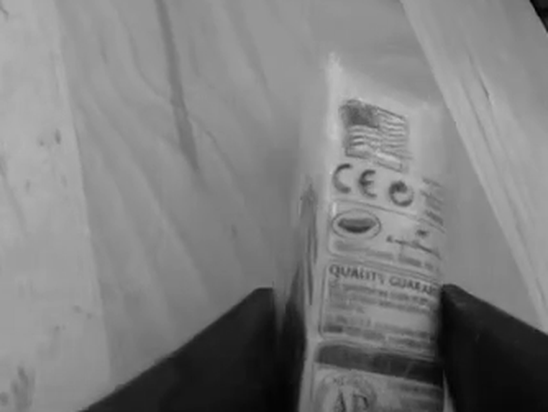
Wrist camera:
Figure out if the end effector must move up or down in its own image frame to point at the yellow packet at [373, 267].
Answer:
Up.
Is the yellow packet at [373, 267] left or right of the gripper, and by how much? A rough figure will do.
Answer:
Right: 2mm.
